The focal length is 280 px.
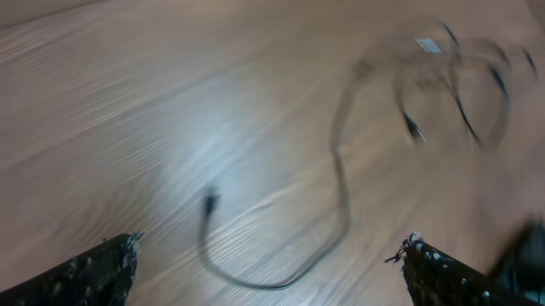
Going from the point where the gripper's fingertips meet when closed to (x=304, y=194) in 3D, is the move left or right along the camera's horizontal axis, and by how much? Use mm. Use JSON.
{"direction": "right", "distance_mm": 51}

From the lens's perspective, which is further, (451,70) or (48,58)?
(451,70)

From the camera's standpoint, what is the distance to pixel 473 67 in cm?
63.6

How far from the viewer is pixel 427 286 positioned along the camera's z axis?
0.267 ft

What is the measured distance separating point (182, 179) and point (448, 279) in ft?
1.211

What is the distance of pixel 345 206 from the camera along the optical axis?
47.0cm

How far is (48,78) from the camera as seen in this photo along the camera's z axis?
36.5 centimetres

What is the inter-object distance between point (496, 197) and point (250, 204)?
1.763 ft

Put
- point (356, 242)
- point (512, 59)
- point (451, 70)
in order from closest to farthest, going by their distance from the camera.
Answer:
point (356, 242) < point (451, 70) < point (512, 59)

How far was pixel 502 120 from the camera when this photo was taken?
2.087 feet

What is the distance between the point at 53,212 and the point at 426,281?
16.31 inches

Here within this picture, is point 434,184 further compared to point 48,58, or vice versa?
point 434,184

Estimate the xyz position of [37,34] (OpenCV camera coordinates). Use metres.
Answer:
(-0.319, -0.161, 0.370)

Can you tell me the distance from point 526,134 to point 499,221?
0.241m

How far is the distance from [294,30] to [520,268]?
60.4cm

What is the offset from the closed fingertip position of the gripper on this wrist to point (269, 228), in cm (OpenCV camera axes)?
(-0.5, 8.1, 32.8)

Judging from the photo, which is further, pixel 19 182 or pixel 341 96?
pixel 341 96

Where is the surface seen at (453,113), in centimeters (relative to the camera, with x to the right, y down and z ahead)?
(38.6, -8.6, 58.9)

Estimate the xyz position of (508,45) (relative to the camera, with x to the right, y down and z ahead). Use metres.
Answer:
(0.594, -0.273, 0.691)

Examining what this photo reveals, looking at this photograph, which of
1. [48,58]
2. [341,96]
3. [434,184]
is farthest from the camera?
[434,184]

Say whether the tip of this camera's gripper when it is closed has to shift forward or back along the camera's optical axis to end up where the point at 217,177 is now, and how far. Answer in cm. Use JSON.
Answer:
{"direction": "forward", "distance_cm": 31.7}

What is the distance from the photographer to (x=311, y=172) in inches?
18.14

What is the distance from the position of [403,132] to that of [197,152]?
0.389 m

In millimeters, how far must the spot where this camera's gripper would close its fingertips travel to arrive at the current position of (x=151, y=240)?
331

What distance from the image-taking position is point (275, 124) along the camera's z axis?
456mm

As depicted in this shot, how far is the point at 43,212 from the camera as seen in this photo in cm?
33.9

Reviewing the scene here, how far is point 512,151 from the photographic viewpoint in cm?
62.7
